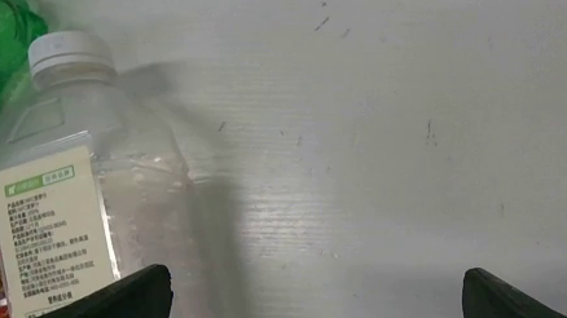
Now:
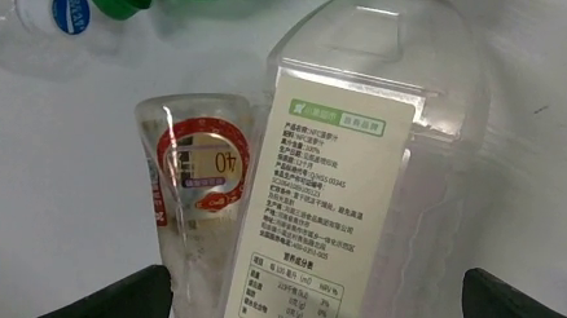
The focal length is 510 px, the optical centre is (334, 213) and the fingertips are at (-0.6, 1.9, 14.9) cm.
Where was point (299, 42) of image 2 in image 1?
out of view
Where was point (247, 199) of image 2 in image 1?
[5, 278]
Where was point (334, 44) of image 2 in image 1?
[17, 137]
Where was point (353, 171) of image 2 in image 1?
[67, 209]
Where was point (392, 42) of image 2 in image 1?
[56, 115]
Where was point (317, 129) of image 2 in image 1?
[30, 196]
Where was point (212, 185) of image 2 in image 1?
out of view
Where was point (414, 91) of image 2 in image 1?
[82, 135]
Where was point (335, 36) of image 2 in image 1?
[17, 132]
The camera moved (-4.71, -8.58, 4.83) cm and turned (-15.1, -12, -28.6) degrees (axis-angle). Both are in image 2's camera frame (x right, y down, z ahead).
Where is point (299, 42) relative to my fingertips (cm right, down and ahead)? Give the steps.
Match in image 1: out of view, so can't triangulate
Estimated depth ≈ 17.8 cm
Right of the camera = (x - centre x) · depth / focal length = (299 - 334) · 17.8 / 510 = -1.2 cm
Down from the camera = (y - centre y) · depth / focal length = (42 - 213) · 17.8 / 510 = -6.0 cm
From the fingertips = (right, down, depth) - fingertips = (-1.2, -6.0, 17.8) - (-0.6, 1.9, 14.9) = (-0.6, -7.9, 2.9) cm
If I closed now, would that point be between the fingertips? no
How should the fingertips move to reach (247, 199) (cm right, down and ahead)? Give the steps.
Match in image 1: (5, 278)
Lens distortion: small
Corrected for the turn = (5, 278) rotated by (15.1, 12, 28.6) degrees = (167, 18)
Shift in y = 18 - 199 = -181 px
Pixels from centre = 18 - 213 = -195 px
Depth = (focal length · move down - pixels from centre · move ahead) / shift = (510 · (-8.58) - (-195) · 4.83) / (-181) = (-4375.8 - (-941.85)) / (-181) = -3433.95 / (-181) = 19.0 cm
Right of the camera = (x - centre x) · depth / focal length = (247 - 334) · 19.0 / 510 = -3.2 cm
Down from the camera = (y - centre y) · depth / focal length = (199 - 213) · 19.0 / 510 = -0.5 cm
From the fingertips = (right, down, depth) - fingertips = (-3.2, -0.5, 19.0) - (-0.6, 1.9, 14.9) = (-2.6, -2.4, 4.1) cm
If I closed now, would that point be between the fingertips? no
